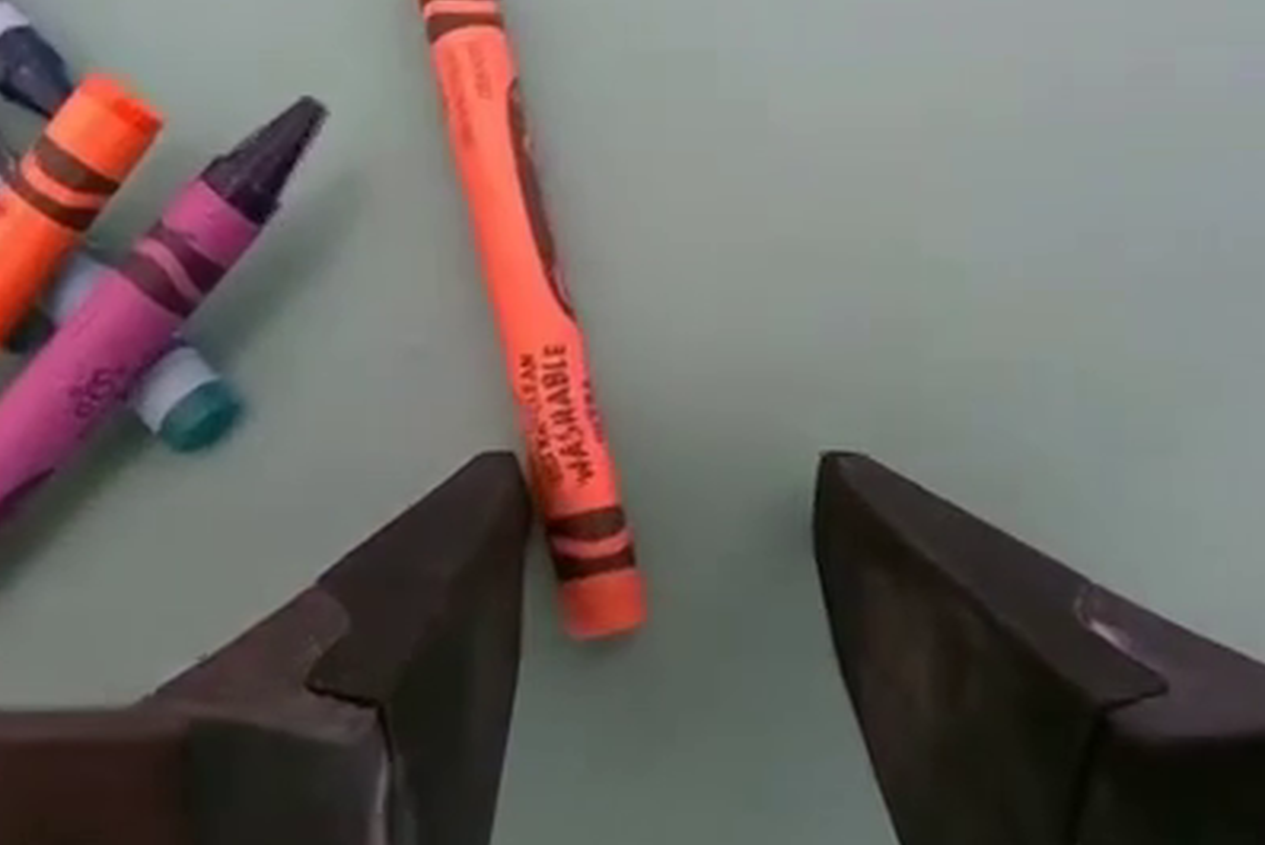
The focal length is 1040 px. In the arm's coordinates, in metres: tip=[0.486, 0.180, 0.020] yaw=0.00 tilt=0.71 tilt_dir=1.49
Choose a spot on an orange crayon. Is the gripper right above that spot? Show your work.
Orange crayon: at (524, 266)
Going straight down, the gripper lands at: (662, 514)
Error right in the picture ≈ -0.015 m
Error up in the picture ≈ 0.024 m
Picture right, in the arm's axes = (cos(yaw), sin(yaw)) = (cos(0.00), sin(0.00)) = (1.000, 0.000)
Picture up, in the arm's axes = (-sin(yaw), cos(yaw)) = (0.000, 1.000)
Move = error right × picture right + error up × picture up = -0.015 × (1.000, 0.000) + 0.024 × (0.000, 1.000) = (-0.015, 0.024) m
New position = tip + move = (0.486, 0.180) + (-0.015, 0.024) = (0.471, 0.204) m
Length of the move = √((-0.015)² + 0.024²) = 0.028 m
Lined up (within 0.02 m)? 0.028 ≥ 0.02, so no
